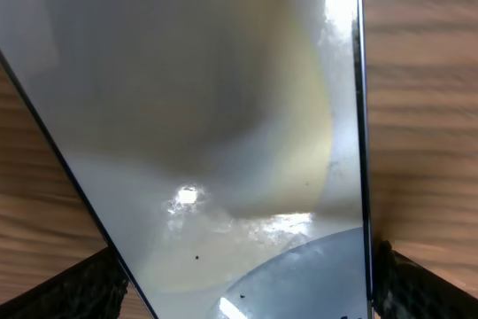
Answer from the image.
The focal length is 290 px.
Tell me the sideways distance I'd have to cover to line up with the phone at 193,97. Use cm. 1.4 cm to the left
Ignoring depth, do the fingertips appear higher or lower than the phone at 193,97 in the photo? Lower
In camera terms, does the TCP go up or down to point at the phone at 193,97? Up
